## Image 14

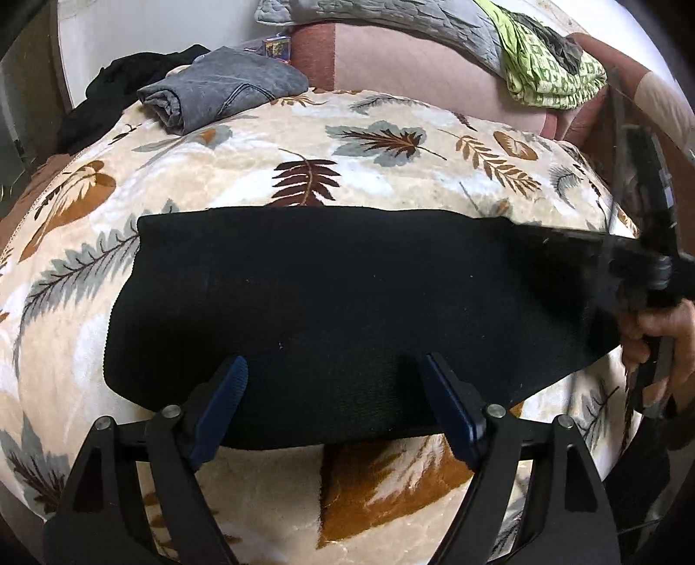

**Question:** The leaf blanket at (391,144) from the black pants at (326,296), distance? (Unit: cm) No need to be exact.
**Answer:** about 25 cm

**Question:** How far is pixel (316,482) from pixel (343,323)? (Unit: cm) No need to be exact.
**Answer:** about 8 cm

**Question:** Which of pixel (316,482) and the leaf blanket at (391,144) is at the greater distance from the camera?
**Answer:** the leaf blanket at (391,144)

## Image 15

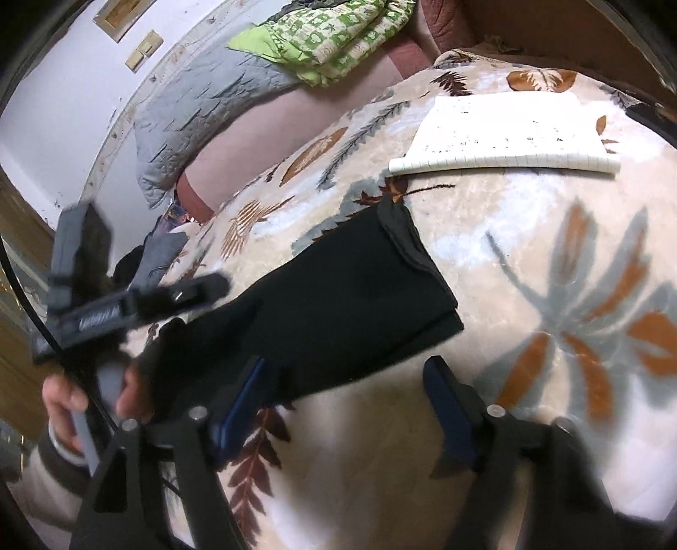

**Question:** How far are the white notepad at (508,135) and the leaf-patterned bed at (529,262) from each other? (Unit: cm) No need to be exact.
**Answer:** about 14 cm

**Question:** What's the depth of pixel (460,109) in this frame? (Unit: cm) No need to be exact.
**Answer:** about 22 cm

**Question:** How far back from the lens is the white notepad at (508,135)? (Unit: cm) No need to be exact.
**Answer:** about 16 cm

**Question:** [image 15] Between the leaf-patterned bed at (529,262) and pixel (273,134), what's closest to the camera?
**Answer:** the leaf-patterned bed at (529,262)

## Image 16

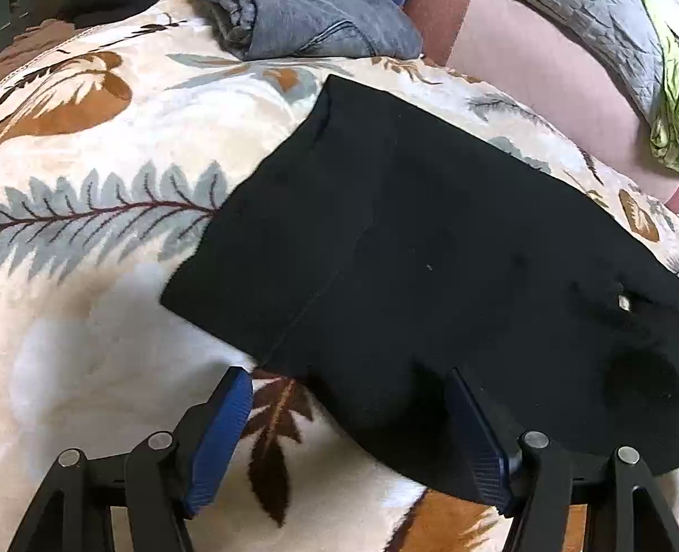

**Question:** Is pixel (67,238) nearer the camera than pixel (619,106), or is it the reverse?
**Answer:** pixel (67,238)

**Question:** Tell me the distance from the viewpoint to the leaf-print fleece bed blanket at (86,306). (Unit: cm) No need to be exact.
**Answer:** about 12 cm

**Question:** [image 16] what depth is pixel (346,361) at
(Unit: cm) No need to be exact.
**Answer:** about 14 cm

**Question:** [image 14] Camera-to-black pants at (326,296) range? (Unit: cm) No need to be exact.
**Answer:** about 14 cm

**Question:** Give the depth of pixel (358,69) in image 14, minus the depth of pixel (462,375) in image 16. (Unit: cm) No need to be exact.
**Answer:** 33 cm

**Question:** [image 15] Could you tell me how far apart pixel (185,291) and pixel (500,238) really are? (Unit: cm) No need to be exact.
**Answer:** about 19 cm

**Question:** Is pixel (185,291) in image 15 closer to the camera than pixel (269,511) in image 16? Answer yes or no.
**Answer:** no

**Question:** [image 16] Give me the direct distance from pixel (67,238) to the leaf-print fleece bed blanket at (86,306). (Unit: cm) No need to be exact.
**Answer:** about 4 cm

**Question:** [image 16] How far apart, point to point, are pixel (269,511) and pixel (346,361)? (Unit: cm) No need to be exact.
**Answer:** about 7 cm

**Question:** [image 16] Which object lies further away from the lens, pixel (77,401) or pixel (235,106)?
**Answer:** pixel (235,106)

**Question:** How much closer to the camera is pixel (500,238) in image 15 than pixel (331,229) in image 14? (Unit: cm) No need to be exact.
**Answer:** 3 cm

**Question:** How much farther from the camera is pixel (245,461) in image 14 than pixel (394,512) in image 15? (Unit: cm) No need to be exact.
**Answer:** 2 cm

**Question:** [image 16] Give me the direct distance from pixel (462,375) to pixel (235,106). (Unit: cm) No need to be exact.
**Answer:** about 19 cm

